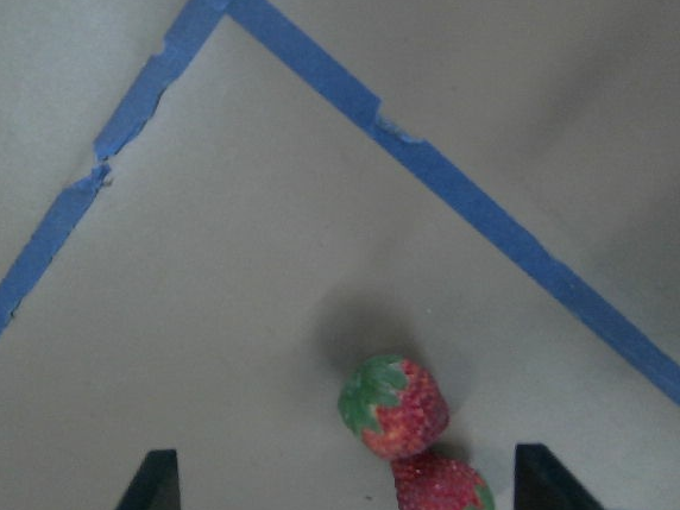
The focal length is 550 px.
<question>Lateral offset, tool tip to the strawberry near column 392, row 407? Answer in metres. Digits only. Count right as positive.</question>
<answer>0.015</answer>
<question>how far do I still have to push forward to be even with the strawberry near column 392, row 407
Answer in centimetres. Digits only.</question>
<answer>0.7</answer>
